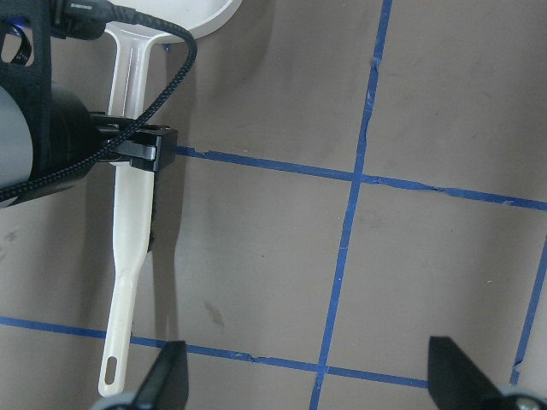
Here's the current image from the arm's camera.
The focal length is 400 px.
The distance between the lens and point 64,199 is 0.47 m.
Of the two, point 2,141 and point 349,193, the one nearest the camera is point 2,141.
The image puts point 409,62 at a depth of 0.44 m.
